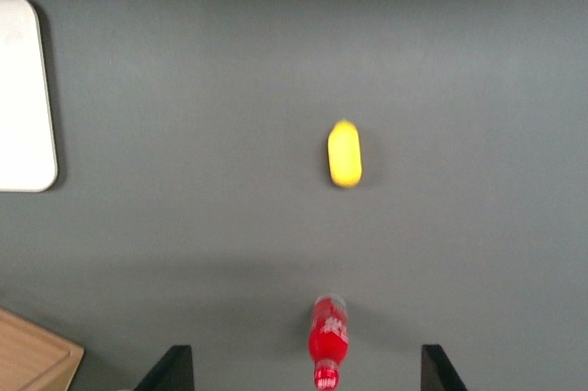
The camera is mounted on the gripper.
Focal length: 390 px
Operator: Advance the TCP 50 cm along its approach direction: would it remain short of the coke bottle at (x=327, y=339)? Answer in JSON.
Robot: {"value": false}
